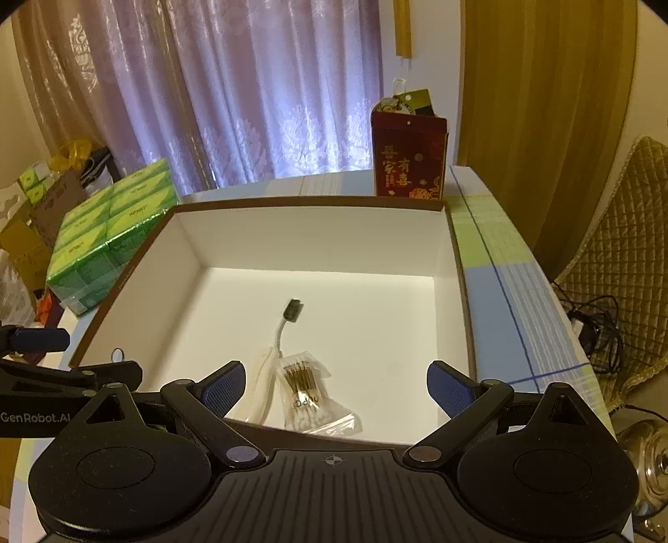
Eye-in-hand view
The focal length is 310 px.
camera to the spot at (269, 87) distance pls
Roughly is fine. 1071 millimetres
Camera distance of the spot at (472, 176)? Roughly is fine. 537 millimetres
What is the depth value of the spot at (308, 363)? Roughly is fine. 293 millimetres
